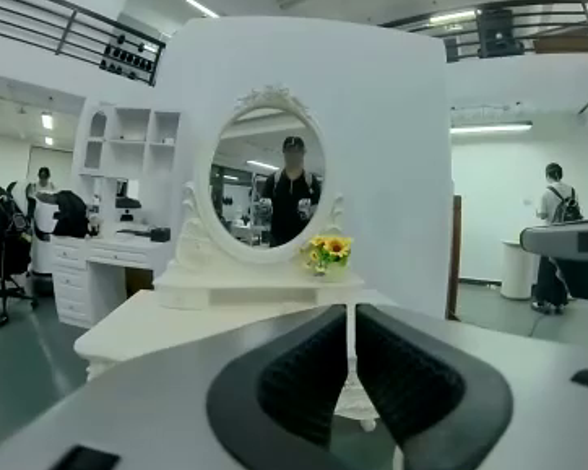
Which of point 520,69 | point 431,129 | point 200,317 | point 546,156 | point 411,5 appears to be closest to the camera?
point 200,317

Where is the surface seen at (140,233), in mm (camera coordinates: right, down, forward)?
(-1422, 23, 2213)

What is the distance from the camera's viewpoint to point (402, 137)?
102.7 centimetres

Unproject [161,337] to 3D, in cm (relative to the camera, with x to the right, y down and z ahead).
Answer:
(-35.9, 27.9, 64.5)

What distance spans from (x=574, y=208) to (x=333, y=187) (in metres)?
2.491

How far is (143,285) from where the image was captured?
2.061m

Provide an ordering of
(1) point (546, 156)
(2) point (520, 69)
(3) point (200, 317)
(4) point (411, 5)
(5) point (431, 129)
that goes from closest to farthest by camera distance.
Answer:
(3) point (200, 317) < (5) point (431, 129) < (2) point (520, 69) < (1) point (546, 156) < (4) point (411, 5)

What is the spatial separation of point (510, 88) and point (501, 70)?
0.784 ft

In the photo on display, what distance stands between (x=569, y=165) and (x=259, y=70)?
4.156 m

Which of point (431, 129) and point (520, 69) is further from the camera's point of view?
point (520, 69)

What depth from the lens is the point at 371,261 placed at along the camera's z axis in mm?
1099

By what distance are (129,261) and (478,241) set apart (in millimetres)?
4109

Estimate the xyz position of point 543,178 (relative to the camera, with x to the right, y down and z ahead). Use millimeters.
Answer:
(3471, -666, 2289)

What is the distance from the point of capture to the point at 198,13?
3784 mm

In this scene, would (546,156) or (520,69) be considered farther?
(546,156)

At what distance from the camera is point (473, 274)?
3076 millimetres

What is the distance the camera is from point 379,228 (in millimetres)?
1084

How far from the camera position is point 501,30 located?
160.8 cm

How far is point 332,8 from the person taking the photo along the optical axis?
4217 mm

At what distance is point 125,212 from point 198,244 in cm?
249.0

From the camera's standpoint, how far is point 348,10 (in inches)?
165.50

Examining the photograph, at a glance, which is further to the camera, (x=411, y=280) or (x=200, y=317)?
(x=411, y=280)

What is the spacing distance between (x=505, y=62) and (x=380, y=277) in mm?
2829
